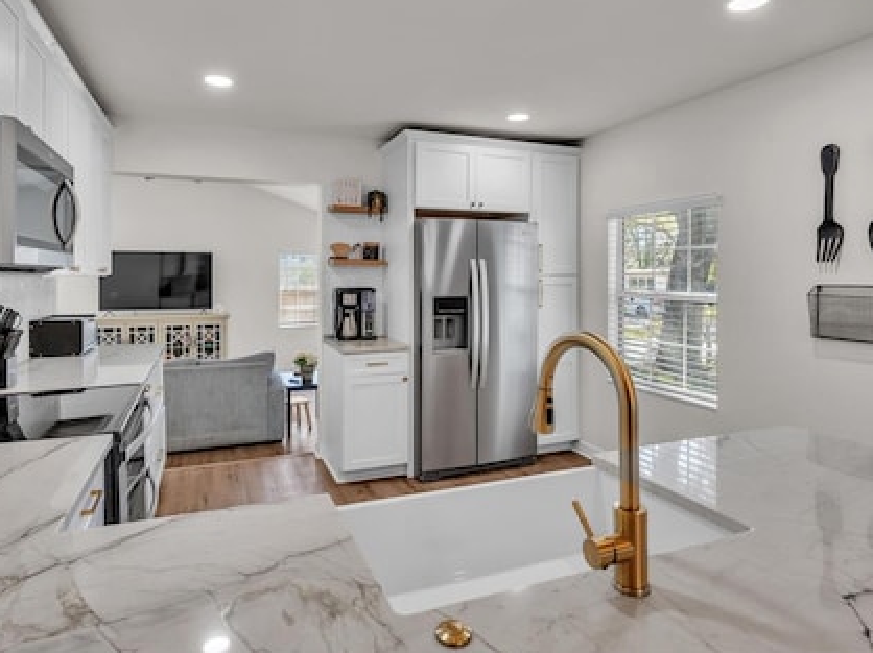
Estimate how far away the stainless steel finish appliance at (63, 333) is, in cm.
281.1
